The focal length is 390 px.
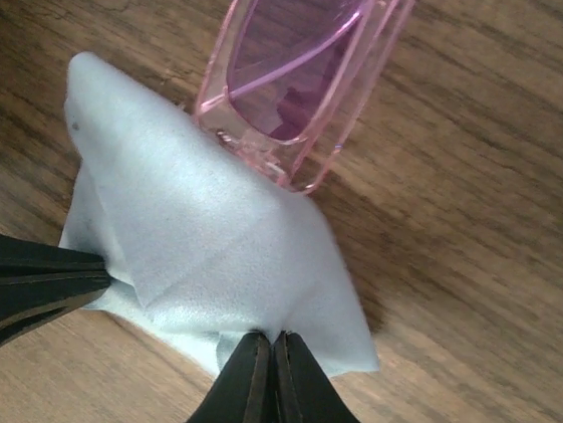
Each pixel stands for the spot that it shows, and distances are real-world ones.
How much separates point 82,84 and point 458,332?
147mm

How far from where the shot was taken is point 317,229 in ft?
0.39

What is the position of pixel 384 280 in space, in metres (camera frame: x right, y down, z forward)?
(0.032, 0.021, 0.122)

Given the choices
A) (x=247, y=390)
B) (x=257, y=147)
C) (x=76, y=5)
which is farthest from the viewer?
(x=76, y=5)

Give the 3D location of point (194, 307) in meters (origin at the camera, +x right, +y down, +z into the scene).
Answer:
(-0.026, 0.029, 0.116)

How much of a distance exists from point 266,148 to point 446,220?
0.06m

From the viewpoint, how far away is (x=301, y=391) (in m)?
0.07

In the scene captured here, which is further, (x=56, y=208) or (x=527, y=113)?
(x=56, y=208)

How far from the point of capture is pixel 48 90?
145 mm

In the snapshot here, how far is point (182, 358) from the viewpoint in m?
0.15

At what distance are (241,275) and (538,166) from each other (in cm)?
8.6

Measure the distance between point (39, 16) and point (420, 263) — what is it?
6.30 inches

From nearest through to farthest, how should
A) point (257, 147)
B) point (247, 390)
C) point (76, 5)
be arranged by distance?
point (247, 390) → point (257, 147) → point (76, 5)

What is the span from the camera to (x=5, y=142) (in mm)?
154

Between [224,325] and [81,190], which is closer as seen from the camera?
[224,325]

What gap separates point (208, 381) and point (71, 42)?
13.5 cm

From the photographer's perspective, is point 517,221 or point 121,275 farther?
point 121,275

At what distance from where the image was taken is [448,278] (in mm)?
117

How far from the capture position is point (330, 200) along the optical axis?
0.12 m

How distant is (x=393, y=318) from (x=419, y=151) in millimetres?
52

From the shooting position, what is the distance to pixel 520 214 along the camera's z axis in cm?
11.0

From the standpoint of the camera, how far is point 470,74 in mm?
108

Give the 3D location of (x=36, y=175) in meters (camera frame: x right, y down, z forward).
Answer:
(-0.098, -0.014, 0.152)
